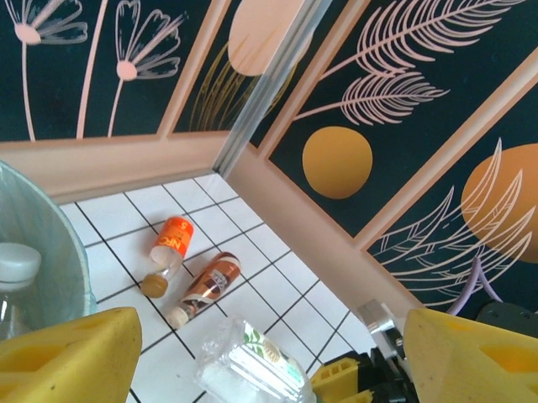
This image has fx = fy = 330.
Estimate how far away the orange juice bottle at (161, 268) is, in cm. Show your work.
True size ≈ 15.4 cm
Edges: (150, 296), (182, 217)
Size in the image = √((182 - 150)² + (296 - 217)²) = 85 px
Distance from the camera = focal length · true size / size in the image = 330 · 15.4 / 85 = 59.8 cm
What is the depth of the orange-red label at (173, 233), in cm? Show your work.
True size ≈ 5.2 cm
Edges: (162, 229), (190, 240)
Size in the image = √((190 - 162)² + (240 - 229)²) = 30 px
Distance from the camera = focal length · true size / size in the image = 330 · 5.2 / 30 = 57.2 cm
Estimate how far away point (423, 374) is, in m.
0.083
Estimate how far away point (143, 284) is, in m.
0.527
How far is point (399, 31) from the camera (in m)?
0.671
